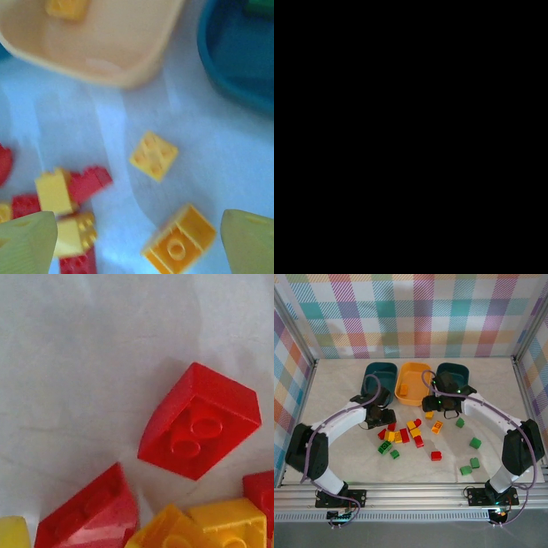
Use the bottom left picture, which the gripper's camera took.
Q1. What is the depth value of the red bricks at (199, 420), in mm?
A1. 142mm.

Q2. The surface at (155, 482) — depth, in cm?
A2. 16.9cm.

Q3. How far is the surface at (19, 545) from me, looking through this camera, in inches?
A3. 3.5in.

